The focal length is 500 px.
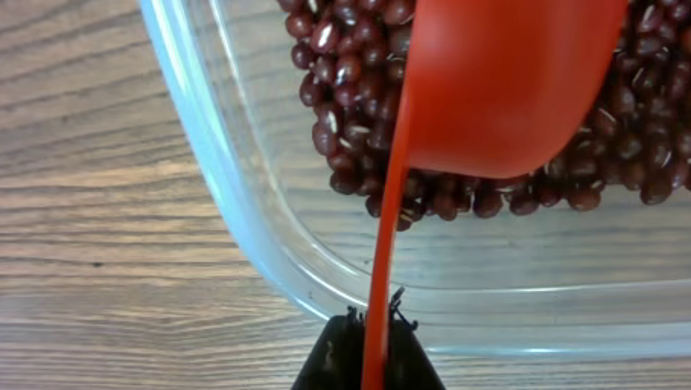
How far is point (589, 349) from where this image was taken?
18.5 cm

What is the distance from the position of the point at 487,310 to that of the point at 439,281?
22mm

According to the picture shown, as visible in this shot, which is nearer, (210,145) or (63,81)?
(210,145)

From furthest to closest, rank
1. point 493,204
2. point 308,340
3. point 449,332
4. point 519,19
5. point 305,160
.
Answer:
point 308,340, point 449,332, point 305,160, point 493,204, point 519,19

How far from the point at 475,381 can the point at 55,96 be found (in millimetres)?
194

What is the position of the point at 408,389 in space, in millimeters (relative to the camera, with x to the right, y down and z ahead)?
(9, 26, 67)

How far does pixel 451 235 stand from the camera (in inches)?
6.85

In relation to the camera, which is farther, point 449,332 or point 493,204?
point 449,332

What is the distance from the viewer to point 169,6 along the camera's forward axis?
7.7 centimetres

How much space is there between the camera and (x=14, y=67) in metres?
0.18

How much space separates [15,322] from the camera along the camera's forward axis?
0.25 meters

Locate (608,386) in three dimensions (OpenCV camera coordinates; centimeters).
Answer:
(10.5, 7.6, 19.3)

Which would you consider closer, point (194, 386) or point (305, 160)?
point (305, 160)

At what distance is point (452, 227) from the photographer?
0.564 feet

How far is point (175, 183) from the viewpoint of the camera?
0.19 m

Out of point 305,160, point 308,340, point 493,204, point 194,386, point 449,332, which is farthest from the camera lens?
point 194,386

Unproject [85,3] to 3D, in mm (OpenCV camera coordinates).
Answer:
(-83, -61, 160)

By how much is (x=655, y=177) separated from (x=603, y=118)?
0.02 meters

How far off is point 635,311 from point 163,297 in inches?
7.36

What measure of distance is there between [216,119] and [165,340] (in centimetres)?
17.4

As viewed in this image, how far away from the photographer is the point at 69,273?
0.22 meters

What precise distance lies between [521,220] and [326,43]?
0.09 m

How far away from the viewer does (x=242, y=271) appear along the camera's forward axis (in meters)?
0.20
